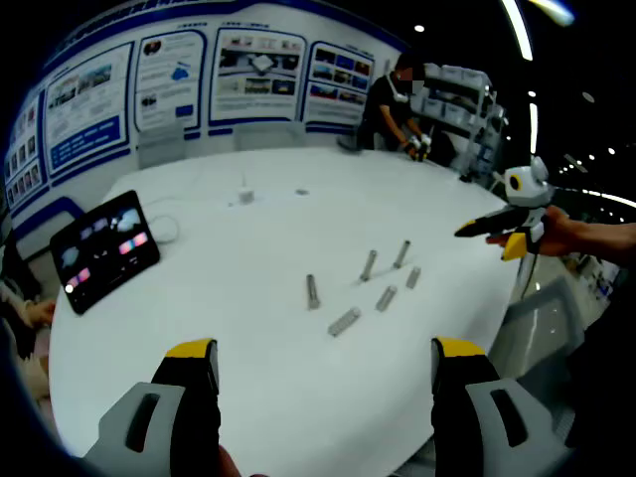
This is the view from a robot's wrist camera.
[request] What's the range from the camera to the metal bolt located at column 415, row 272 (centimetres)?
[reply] 36.3 centimeters
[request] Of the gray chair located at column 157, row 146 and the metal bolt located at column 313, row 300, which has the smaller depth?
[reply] The metal bolt
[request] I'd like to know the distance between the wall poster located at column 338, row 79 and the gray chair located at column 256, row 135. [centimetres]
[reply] 177.2 centimeters
